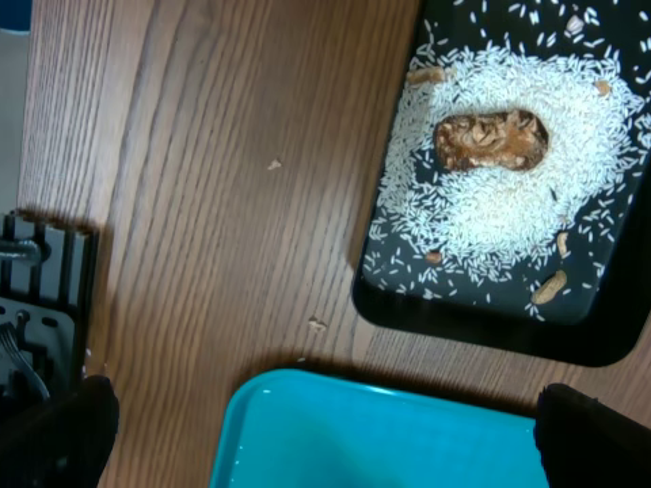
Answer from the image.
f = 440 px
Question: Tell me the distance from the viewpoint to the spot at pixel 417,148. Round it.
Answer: ~11 in.

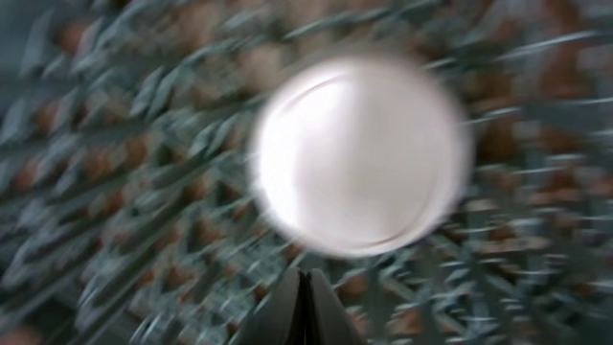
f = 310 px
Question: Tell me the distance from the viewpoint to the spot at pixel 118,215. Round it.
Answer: ~10 in.

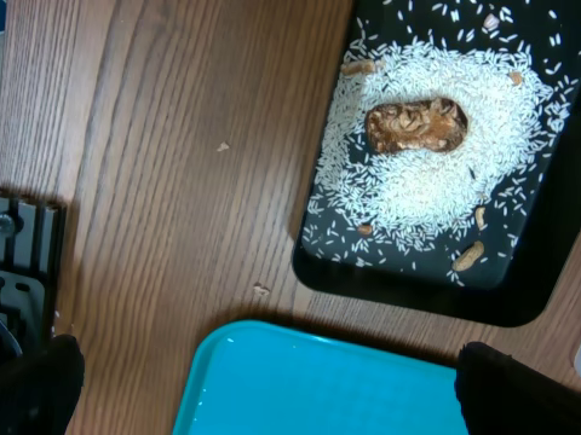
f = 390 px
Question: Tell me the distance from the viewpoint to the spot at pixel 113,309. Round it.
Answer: ~13 in.

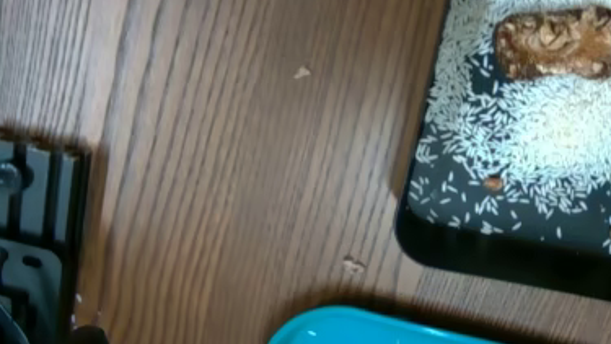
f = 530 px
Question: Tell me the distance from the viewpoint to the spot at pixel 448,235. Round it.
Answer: ~12 in.

